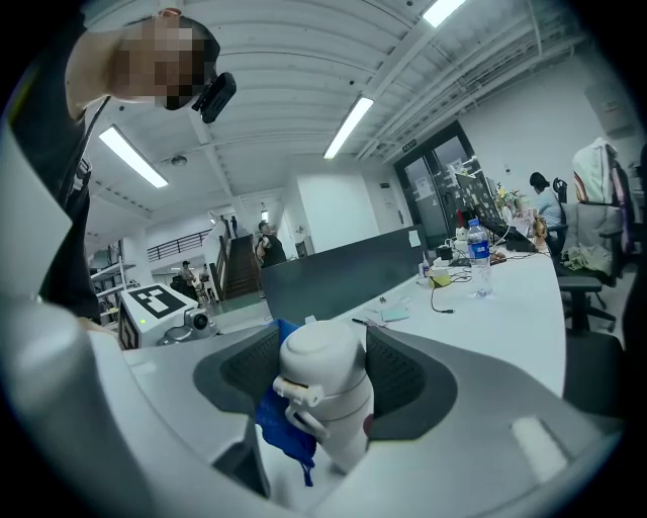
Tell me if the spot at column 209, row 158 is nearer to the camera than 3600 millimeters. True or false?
True

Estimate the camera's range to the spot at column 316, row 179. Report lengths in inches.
105.1

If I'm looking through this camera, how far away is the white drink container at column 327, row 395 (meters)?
0.070

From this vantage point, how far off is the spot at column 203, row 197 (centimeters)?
286.2

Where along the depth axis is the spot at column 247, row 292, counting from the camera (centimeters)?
484.7

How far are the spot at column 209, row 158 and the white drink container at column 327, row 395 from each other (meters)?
2.676

